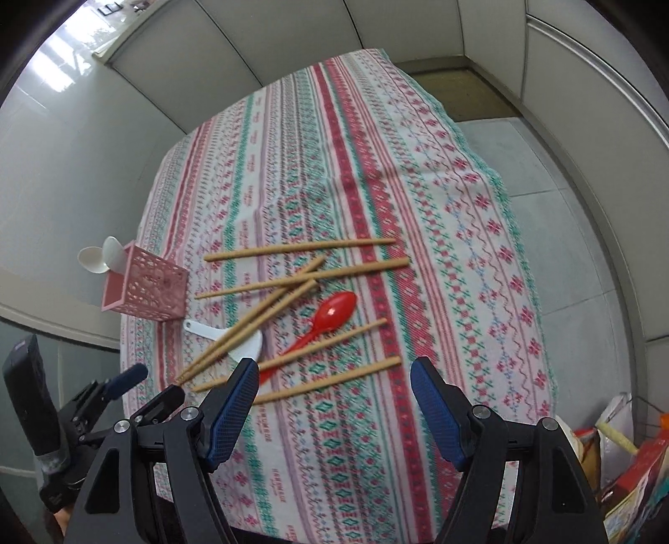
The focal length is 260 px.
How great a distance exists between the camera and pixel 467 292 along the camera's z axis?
7.90 inches

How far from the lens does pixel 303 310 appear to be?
0.812 feet

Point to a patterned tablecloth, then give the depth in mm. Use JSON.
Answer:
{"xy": [376, 176], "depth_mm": 254}

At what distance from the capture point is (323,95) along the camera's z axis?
1.132 feet

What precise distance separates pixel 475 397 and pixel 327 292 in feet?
0.54

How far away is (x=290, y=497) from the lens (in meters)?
0.20

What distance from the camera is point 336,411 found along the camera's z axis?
21.3 cm

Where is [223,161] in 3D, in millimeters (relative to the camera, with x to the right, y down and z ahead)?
(-200, -235, 382)

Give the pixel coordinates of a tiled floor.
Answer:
(543, 167)

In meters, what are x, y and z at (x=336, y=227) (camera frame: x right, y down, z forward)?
(0.001, -0.067, 0.257)

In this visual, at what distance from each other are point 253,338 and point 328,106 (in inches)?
14.04

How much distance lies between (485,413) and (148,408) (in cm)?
21.0

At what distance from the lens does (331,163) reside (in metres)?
0.29

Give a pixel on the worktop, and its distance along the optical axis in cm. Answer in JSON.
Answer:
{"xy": [439, 209], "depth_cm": 22.6}

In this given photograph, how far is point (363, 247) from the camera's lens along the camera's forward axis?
0.799 feet

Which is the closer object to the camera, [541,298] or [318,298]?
[318,298]

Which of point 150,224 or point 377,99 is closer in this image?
point 377,99

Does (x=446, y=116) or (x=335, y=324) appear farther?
(x=446, y=116)

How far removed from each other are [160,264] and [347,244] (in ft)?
0.77

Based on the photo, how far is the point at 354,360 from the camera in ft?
0.72
